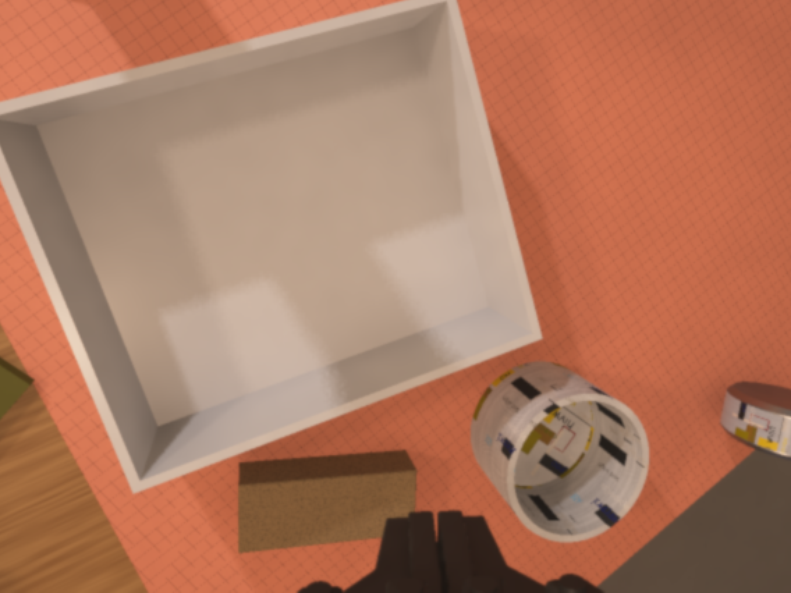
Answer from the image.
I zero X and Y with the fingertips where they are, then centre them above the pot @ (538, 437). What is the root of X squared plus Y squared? 20 centimetres.
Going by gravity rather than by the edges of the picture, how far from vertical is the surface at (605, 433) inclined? 0°.
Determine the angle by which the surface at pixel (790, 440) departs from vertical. 52°.
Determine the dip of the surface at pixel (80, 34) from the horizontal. 0°.
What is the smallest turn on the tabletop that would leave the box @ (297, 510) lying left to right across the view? 2°.
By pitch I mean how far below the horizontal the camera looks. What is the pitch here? 73°.
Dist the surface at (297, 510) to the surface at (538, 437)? 18 centimetres.
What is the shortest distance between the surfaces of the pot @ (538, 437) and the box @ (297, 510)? 5 centimetres.
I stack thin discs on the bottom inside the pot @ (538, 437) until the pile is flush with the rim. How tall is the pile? 7 centimetres.
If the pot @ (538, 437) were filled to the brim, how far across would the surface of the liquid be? 9 centimetres.
